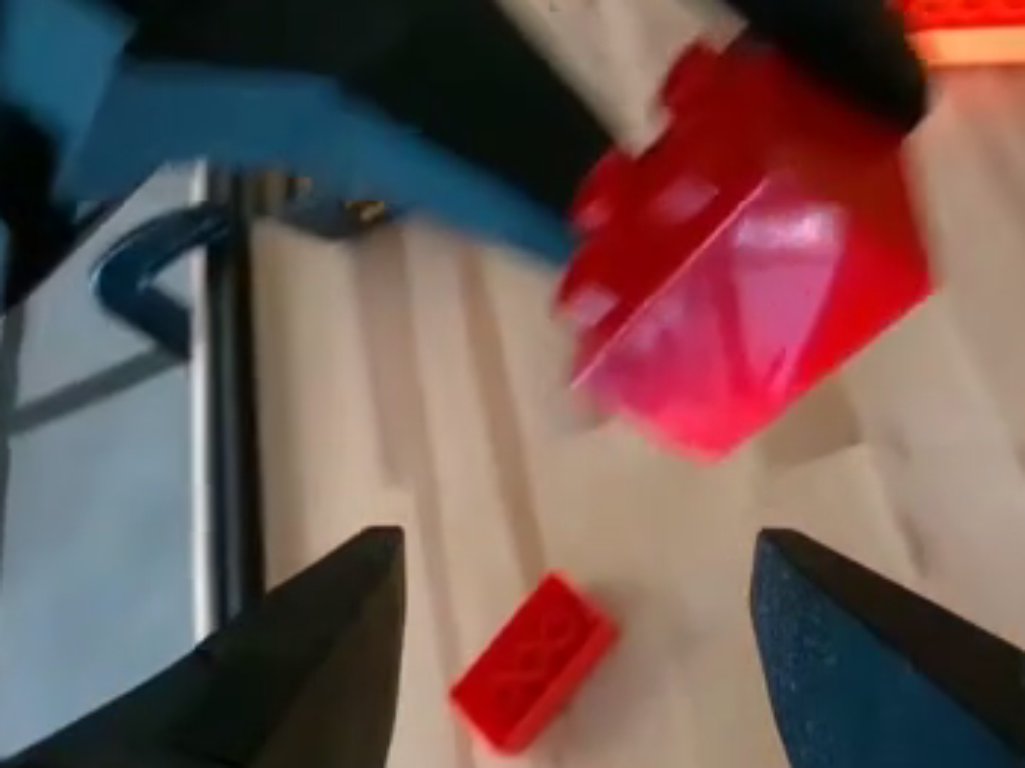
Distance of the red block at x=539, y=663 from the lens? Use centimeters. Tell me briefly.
Along the camera's viewing axis, the red block at x=539, y=663 is 36.1 cm out.
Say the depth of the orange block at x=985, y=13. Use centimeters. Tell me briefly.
Looking through the camera, the orange block at x=985, y=13 is about 37.3 cm away.
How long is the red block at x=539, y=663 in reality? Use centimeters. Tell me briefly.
The longest side of the red block at x=539, y=663 is approximately 6.5 cm.
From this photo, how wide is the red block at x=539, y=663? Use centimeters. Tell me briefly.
In reality, the red block at x=539, y=663 is 3.4 cm wide.
